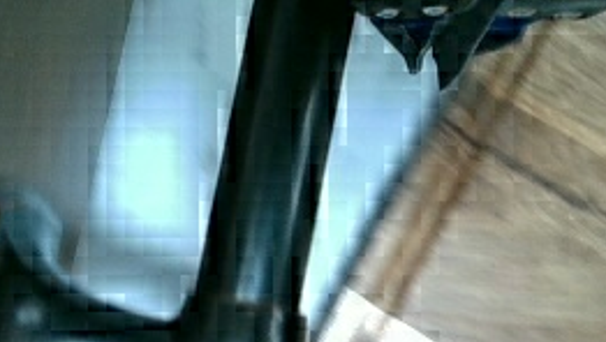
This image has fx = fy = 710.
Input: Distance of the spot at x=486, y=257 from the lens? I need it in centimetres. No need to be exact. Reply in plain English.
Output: Relative to the camera, the spot at x=486, y=257 sits at a depth of 21 centimeters.
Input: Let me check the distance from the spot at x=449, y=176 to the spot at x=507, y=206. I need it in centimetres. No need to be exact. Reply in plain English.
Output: distance from the spot at x=449, y=176 to the spot at x=507, y=206 is roughly 2 centimeters
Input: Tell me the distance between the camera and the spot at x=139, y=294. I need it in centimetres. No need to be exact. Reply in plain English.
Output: From the lens, the spot at x=139, y=294 is about 22 centimeters away.
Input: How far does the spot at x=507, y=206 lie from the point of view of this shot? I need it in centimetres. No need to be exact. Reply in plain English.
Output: The estimated depth of the spot at x=507, y=206 from the camera is 21 centimeters.
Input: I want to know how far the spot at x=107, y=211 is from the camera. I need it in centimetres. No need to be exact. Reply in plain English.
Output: Relative to the camera, the spot at x=107, y=211 sits at a depth of 22 centimeters.
